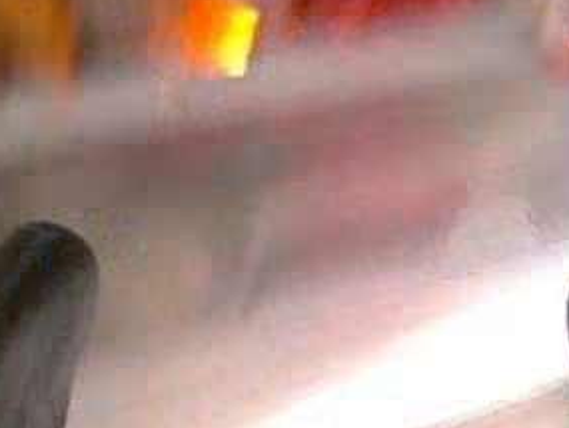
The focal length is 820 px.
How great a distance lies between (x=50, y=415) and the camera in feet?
0.289

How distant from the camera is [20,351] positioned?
76mm

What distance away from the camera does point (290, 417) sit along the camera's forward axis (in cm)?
66.1

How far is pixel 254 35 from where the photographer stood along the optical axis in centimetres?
47.1

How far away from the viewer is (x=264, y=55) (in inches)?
18.80

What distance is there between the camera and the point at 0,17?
0.417 m

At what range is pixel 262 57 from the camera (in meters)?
0.478

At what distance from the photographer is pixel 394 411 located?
0.680 meters

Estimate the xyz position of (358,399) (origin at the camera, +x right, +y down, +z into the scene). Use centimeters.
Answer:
(6.2, 15.5, 67.8)

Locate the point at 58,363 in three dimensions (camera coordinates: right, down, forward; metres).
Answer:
(-0.025, 0.017, 0.090)

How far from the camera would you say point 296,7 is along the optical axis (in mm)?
475
